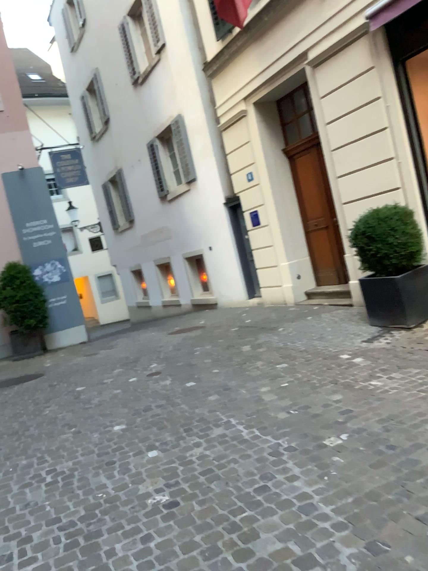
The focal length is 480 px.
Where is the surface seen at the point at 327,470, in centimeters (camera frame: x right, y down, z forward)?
(63, 105, 262)

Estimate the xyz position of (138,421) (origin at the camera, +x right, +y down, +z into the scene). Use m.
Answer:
(-0.61, 1.16, 3.91)

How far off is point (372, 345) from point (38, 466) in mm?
3362

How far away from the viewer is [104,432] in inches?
149

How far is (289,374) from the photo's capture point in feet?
14.9

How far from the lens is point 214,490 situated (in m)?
2.59

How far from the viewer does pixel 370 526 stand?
2.09 m

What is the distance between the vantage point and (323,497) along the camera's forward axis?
2.36 m

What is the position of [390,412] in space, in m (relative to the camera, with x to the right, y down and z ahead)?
(1.21, 0.91, 3.27)

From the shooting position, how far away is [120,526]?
2.42 meters

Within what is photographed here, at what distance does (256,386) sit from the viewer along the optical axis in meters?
4.38

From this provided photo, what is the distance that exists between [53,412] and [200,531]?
284 cm

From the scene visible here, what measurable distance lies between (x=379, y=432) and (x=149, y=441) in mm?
1572

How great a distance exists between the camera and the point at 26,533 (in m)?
2.49

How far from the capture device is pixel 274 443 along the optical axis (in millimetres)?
3062
